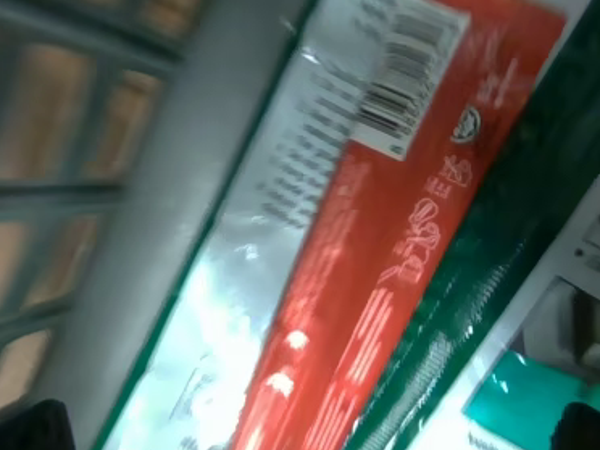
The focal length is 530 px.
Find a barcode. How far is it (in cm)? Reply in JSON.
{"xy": [426, 29], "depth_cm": 11.7}
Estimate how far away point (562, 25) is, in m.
0.111
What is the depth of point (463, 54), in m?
0.116
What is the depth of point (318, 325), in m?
0.133
